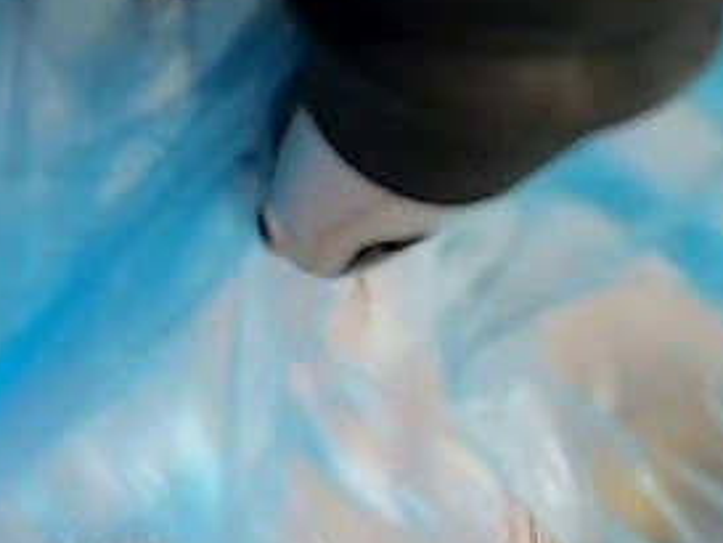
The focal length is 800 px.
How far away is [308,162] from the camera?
3.47 inches

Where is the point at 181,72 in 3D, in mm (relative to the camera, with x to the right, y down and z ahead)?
(-25, -29, 110)

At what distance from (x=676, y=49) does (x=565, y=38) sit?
0.43 inches

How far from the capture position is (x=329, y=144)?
8.1 cm

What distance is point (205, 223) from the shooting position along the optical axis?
0.414 ft

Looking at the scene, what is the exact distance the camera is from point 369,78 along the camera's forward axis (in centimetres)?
6.7

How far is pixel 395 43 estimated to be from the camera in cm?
6.2

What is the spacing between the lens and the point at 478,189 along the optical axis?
83 millimetres

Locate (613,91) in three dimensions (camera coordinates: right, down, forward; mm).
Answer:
(19, -14, 66)

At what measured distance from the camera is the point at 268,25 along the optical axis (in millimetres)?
105

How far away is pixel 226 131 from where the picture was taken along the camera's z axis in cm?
11.4

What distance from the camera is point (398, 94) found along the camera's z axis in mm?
67

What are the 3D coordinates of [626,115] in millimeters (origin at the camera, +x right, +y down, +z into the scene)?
(21, -13, 69)
